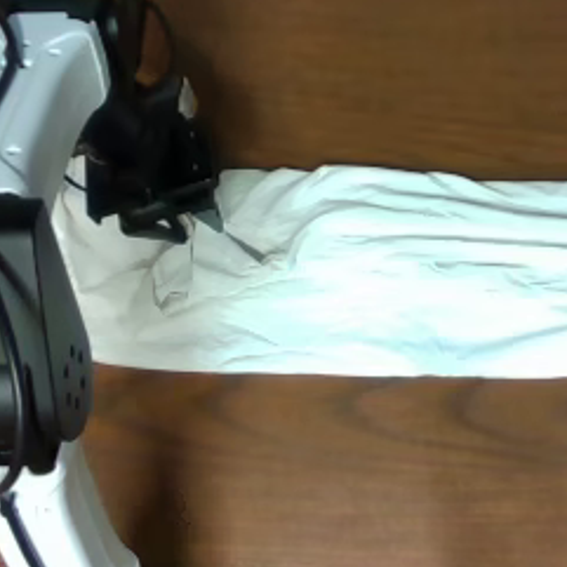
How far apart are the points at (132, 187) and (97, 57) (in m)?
0.162
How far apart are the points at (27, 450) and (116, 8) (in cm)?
28.4
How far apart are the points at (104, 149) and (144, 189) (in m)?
0.053
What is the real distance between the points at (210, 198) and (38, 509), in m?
0.299
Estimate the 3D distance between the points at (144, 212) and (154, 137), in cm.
6.6
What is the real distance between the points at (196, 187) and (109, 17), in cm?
16.2
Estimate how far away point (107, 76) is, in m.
0.661
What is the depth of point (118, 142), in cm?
74.3
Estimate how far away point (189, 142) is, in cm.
81.0
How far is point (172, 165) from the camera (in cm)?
79.1
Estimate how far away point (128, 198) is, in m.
0.799
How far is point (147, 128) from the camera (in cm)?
75.7
